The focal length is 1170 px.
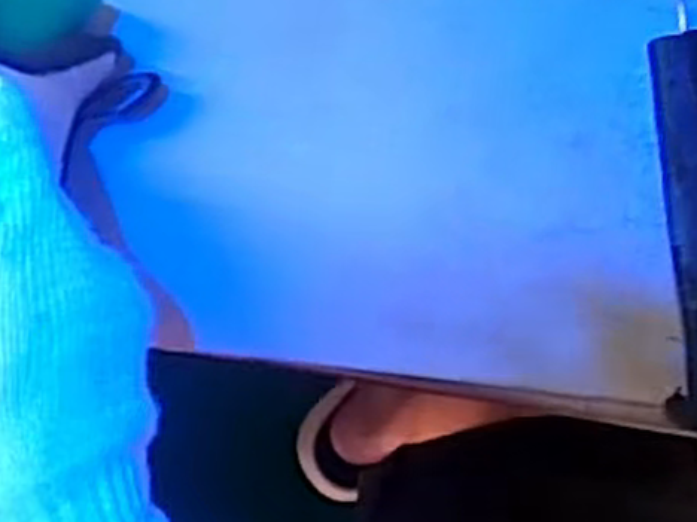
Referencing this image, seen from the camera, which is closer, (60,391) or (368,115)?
(60,391)

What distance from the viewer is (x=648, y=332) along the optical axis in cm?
39.0

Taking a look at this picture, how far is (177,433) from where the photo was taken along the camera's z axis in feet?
3.521

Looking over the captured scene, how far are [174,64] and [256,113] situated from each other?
30 mm

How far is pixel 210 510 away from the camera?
1.068m

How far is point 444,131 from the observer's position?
38.9 centimetres

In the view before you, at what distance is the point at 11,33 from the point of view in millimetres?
340

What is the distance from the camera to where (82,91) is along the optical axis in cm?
35.8

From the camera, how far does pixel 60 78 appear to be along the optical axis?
1.144 feet

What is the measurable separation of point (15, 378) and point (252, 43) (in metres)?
0.161

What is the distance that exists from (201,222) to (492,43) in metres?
0.112

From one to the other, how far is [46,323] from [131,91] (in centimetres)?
13.4

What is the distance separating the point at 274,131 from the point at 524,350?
0.359 ft

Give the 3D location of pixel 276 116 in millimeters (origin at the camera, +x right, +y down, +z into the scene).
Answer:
(-23, -47, 384)

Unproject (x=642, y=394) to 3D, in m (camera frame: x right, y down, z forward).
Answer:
(0.100, 0.046, 0.393)

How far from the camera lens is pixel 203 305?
0.380 meters

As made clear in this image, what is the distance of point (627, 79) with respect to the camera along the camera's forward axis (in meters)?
0.389

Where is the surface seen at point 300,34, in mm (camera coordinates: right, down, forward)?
(-15, -74, 386)
